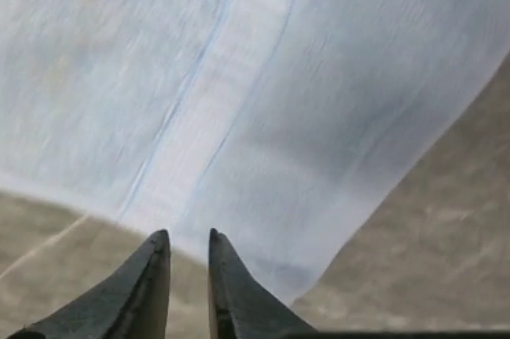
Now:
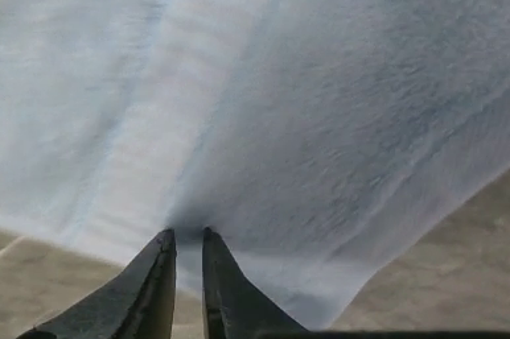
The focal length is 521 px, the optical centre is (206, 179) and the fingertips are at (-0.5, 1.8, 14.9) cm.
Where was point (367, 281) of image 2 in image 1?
[335, 257]
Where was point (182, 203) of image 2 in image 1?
[206, 188]
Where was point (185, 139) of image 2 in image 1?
[214, 138]
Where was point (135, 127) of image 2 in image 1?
[181, 128]
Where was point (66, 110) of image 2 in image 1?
[136, 114]
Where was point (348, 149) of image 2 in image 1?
[324, 149]
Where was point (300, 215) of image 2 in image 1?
[290, 201]
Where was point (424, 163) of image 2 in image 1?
[369, 156]
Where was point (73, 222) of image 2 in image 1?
[125, 203]
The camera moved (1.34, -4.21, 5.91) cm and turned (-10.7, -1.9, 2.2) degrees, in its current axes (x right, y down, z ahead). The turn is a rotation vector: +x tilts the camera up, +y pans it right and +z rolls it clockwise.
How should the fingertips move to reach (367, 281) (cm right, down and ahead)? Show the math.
In image 1: (335, 257)
Lens distortion: small
With the camera's turn undone = (335, 257) rotated by (10.7, 1.9, -2.2) degrees = (353, 154)
Disparity in y = 154 - 281 = -127 px
Pixels from centre = 154 - 179 = -25 px
Depth = (focal length * move down - pixels from centre * move ahead) / disparity = (521 * (-4.21) - (-25) * 5.91) / (-127) = (-2193.41 - (-147.75)) / (-127) = -2045.66 / (-127) = 16.1 cm
Right of the camera = (x - centre x) * depth / focal length = (367 - 206) * 16.1 / 521 = 5.0 cm
Down from the camera = (y - centre y) * depth / focal length = (281 - 179) * 16.1 / 521 = 3.2 cm
Offset = (right, down, depth) - fingertips = (5.0, 3.2, 16.1) - (-0.5, 1.8, 14.9) = (5.5, 1.4, 1.2) cm
Would closing now pinch that exact spot? no
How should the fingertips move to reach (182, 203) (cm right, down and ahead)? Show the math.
In image 1: (206, 188)
Lens distortion: small
With the camera's turn undone = (206, 188) rotated by (10.7, 1.9, -2.2) degrees = (222, 89)
Disparity in y = 89 - 203 = -114 px
Pixels from centre = 89 - 179 = -90 px
Depth = (focal length * move down - pixels from centre * move ahead) / disparity = (521 * (-4.21) - (-90) * 5.91) / (-114) = (-2193.41 - (-531.9)) / (-114) = -1661.51 / (-114) = 14.6 cm
Right of the camera = (x - centre x) * depth / focal length = (182 - 206) * 14.6 / 521 = -0.7 cm
Down from the camera = (y - centre y) * depth / focal length = (203 - 179) * 14.6 / 521 = 0.7 cm
Offset = (right, down, depth) - fingertips = (-0.7, 0.7, 14.6) - (-0.5, 1.8, 14.9) = (-0.2, -1.1, -0.3) cm
Would closing now pinch that exact spot? maybe
